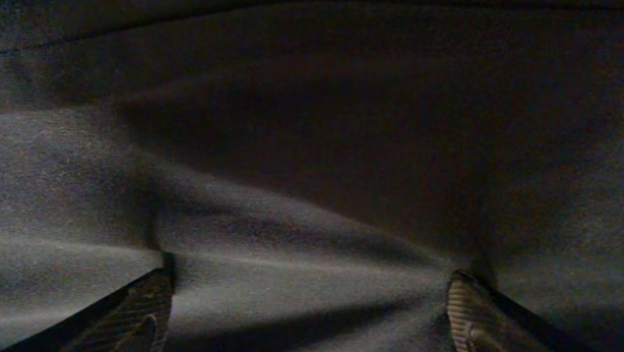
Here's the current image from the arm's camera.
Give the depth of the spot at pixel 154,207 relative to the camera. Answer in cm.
The camera is 9.0 centimeters from the spot at pixel 154,207.

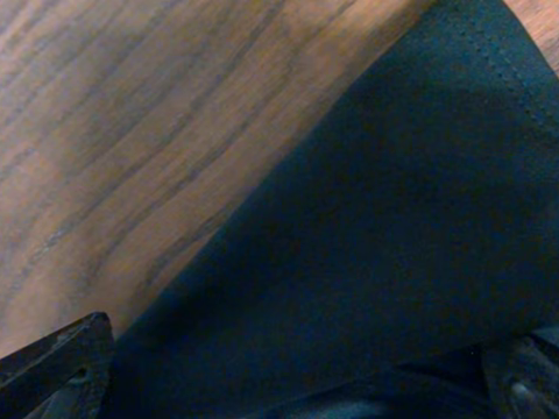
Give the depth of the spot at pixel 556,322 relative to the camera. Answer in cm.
The camera is 9.0 centimeters from the spot at pixel 556,322.

